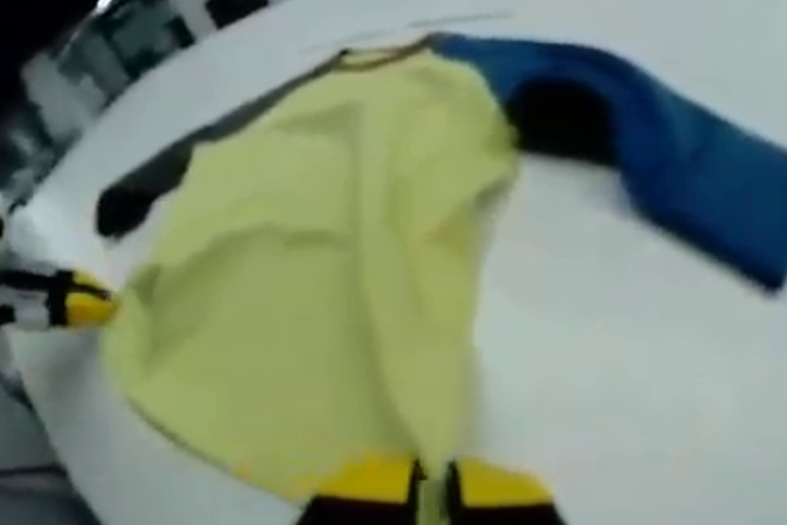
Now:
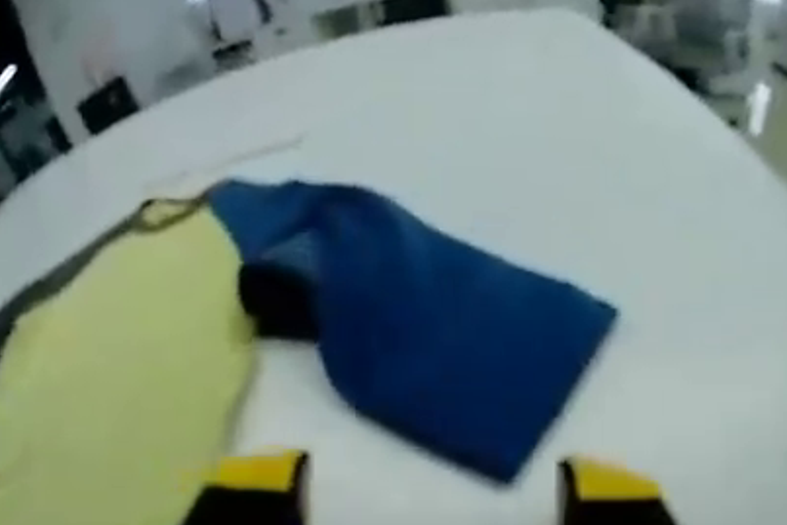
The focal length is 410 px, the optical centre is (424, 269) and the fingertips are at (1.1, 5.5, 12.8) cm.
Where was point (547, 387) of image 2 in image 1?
out of view
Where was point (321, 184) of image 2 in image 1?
[549, 43]
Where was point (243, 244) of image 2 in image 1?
[484, 78]
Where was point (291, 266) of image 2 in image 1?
[586, 85]
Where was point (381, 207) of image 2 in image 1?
[626, 65]
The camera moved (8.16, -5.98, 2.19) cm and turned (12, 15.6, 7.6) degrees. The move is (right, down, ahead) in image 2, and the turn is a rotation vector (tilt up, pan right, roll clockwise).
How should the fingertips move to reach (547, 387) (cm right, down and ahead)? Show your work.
Match in image 1: out of view, so can't triangulate
Depth by eye ~ 16.4 cm
Right of the camera ~ 5.2 cm
Down from the camera ~ 5.0 cm
From the fingertips = (right, down, depth) - fingertips = (5.2, 5.0, 16.4) - (1.1, 5.5, 12.8) = (4.1, -0.5, 3.6) cm
Would closing now pinch that exact spot? no
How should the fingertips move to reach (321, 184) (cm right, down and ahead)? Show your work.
Match in image 1: (549, 43)
Lens distortion: too large to triangulate
Depth by eye ~ 31.8 cm
Right of the camera ~ -8.3 cm
Down from the camera ~ -6.8 cm
From the fingertips = (right, down, depth) - fingertips = (-8.3, -6.8, 31.8) - (1.1, 5.5, 12.8) = (-9.4, -12.3, 19.0) cm
Would closing now pinch that exact spot? no
